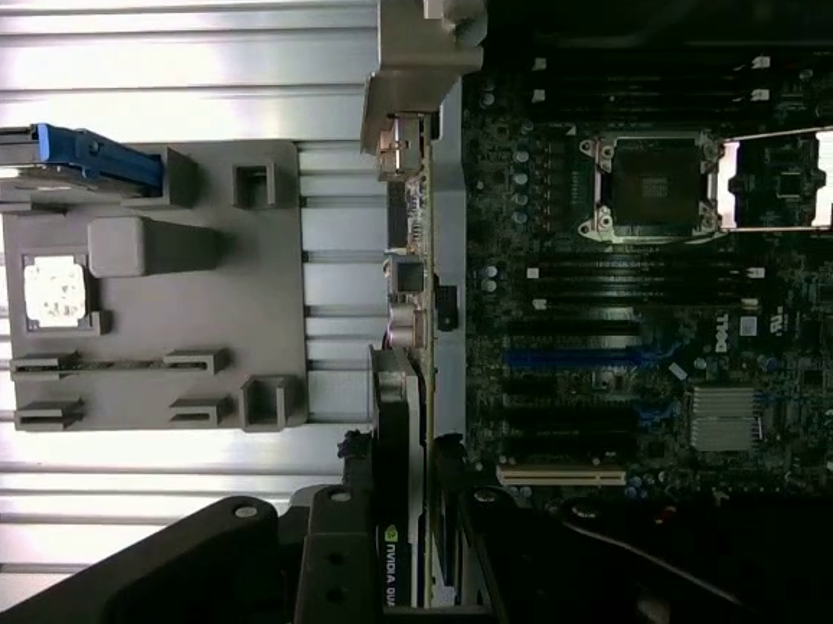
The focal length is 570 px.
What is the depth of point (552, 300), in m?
0.385
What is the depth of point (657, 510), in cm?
38.3
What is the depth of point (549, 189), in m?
0.384
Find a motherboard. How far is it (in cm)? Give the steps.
Location: (649, 291)
Opposite edges: (647, 52), (651, 495)
Size in the image = √((651 - 647)² + (495 - 52)²) = 443 px
Physical size ≈ 30.6 cm
Distance = focal length × physical size / size in the image = 570 × 30.6 / 443 = 39.4 cm
